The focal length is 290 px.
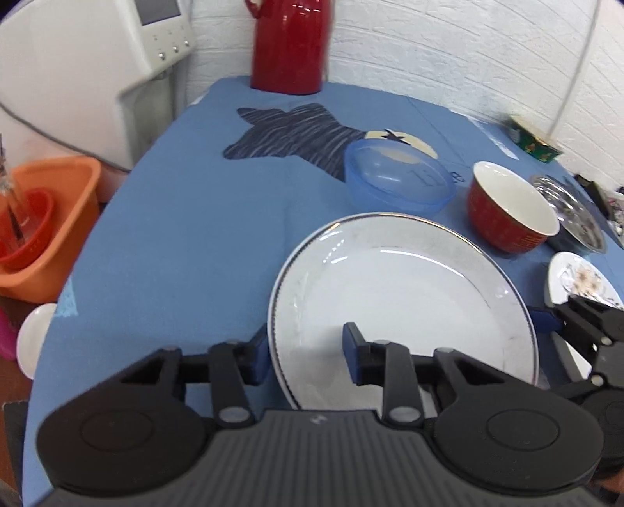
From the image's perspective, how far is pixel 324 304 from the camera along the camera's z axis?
0.571ft

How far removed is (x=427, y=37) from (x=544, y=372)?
639 millimetres

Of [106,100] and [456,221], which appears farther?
[106,100]

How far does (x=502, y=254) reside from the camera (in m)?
0.258

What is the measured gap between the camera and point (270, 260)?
20.7 cm

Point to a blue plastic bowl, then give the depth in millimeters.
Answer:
(397, 179), 295 millimeters

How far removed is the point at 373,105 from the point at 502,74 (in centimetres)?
39.3

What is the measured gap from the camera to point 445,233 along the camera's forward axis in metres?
0.202

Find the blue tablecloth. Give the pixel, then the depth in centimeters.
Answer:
(187,242), 20.6 centimeters

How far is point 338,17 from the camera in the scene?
433 mm

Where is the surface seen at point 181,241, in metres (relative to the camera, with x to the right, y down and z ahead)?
(-0.108, -0.014, 0.206)

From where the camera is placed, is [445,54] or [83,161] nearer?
[83,161]

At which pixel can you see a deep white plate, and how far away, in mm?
[410,296], 190 mm

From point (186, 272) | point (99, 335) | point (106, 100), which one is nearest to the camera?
point (99, 335)

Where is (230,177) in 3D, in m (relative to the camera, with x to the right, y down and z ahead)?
(-0.088, -0.080, 0.265)

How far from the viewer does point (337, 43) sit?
0.480 metres

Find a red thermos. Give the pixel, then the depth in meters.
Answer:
[288, 46], 0.393 meters

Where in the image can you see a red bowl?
[511,210]

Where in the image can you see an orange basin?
[70,224]

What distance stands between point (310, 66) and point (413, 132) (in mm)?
217

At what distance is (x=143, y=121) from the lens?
426 mm

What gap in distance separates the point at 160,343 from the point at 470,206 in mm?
282

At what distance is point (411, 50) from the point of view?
19.21 inches
